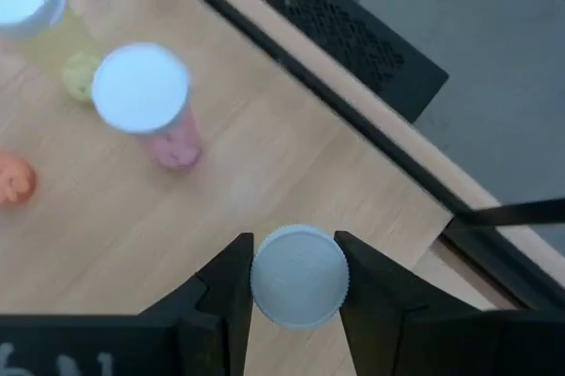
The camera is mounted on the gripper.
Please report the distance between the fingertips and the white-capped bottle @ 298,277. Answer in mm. 22 millimeters
